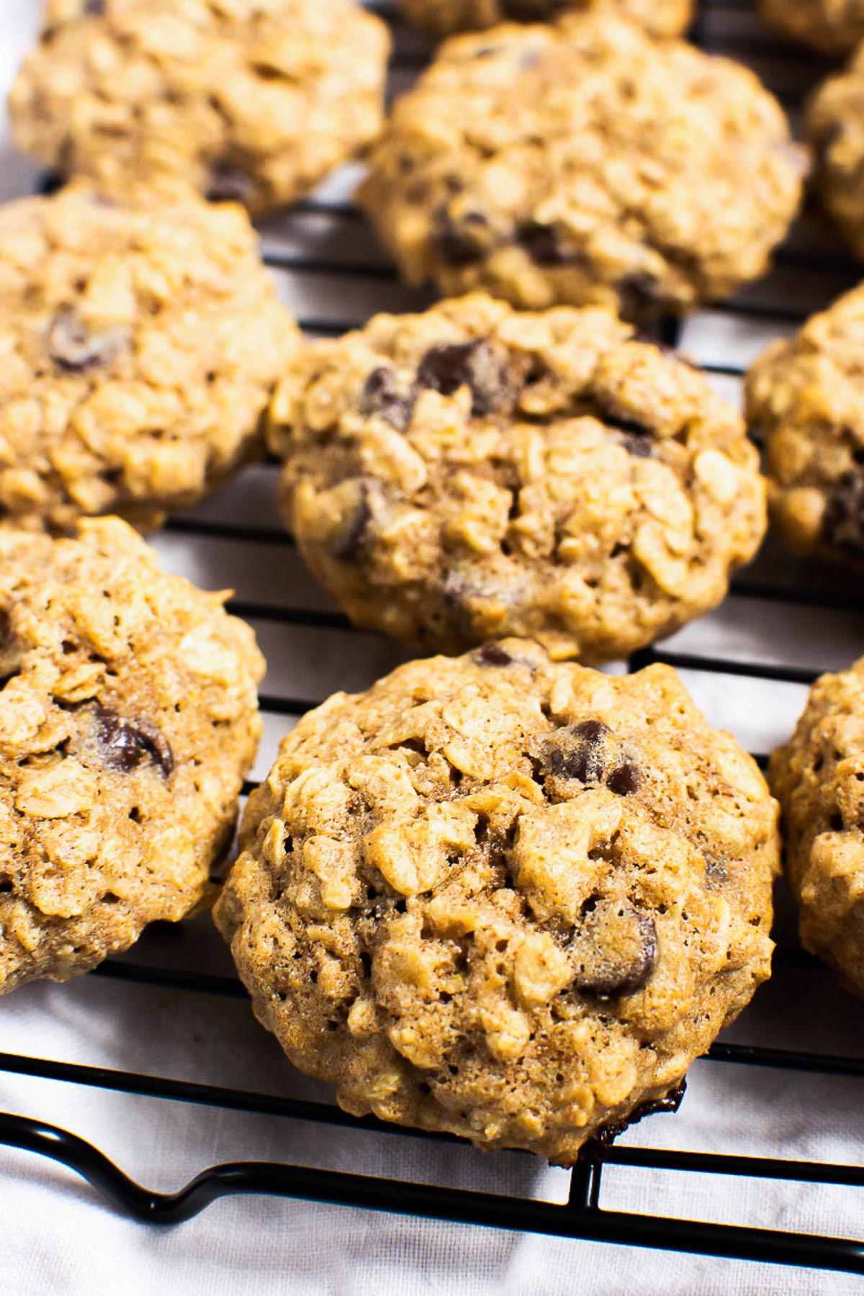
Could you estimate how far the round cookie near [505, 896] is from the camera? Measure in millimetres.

Looks like 205 mm.

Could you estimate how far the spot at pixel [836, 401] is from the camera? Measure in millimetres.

Looks like 251 mm.

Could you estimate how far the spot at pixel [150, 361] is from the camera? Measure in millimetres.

Looks like 251 mm.

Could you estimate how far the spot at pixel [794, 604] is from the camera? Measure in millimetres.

Looks like 269 mm.

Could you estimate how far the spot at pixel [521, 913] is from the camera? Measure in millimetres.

Looks like 205 mm.

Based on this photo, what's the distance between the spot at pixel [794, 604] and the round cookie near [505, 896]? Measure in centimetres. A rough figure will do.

Looks like 8 cm.

